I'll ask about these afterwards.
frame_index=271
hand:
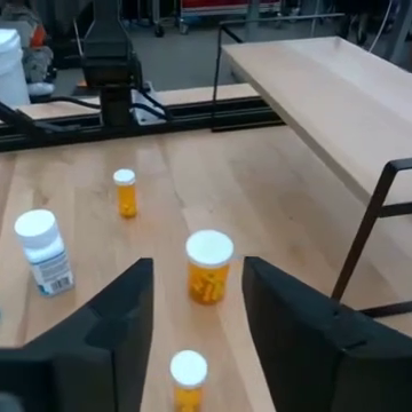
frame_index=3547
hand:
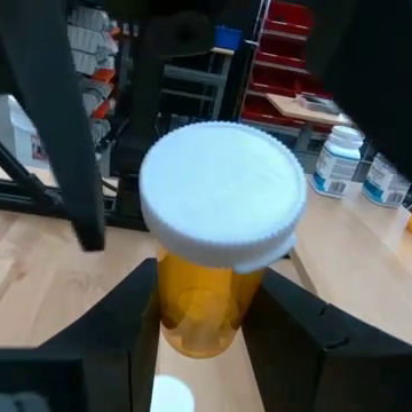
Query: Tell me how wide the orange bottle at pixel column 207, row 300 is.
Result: My estimate is 0.02 m.
